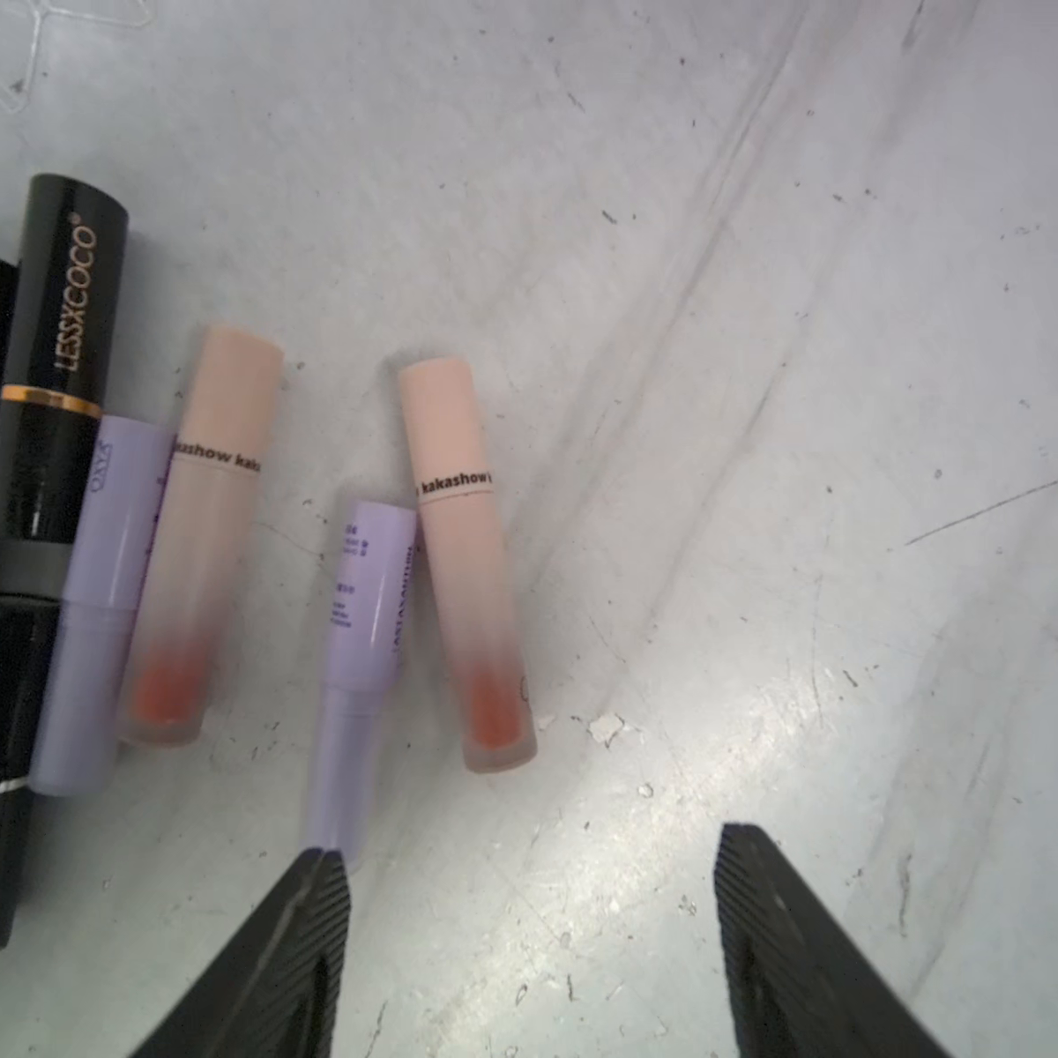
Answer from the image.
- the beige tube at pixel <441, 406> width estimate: 0.7 inches
